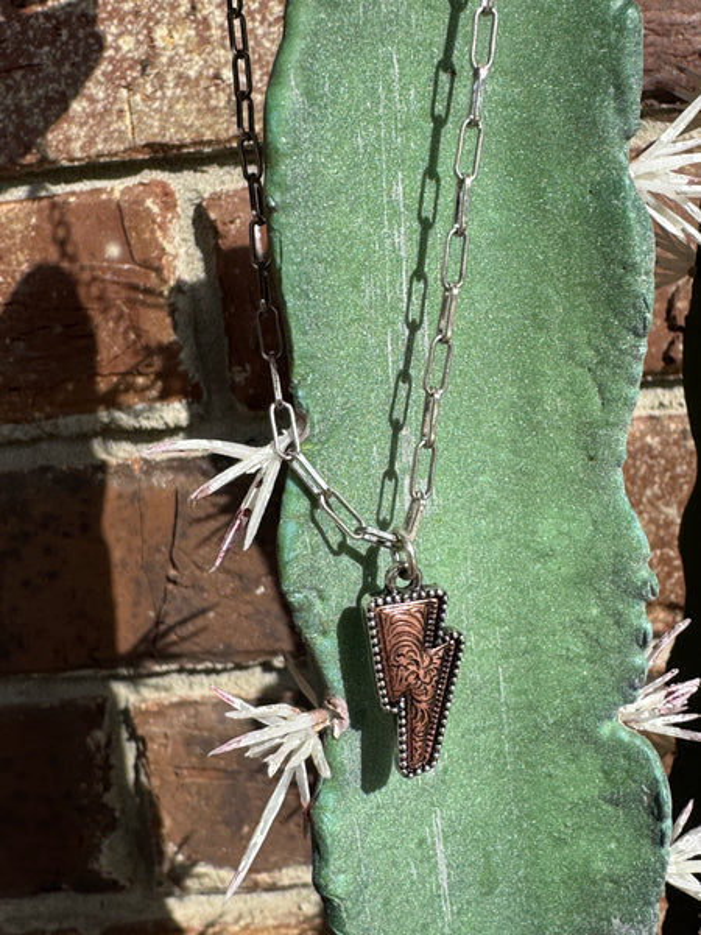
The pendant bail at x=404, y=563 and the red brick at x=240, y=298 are 12.0 centimetres apart.
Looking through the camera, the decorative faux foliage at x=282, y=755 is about 37.4 centimetres away.
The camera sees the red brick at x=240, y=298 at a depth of 47.0 centimetres.
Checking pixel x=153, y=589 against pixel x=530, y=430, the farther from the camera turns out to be pixel x=153, y=589.
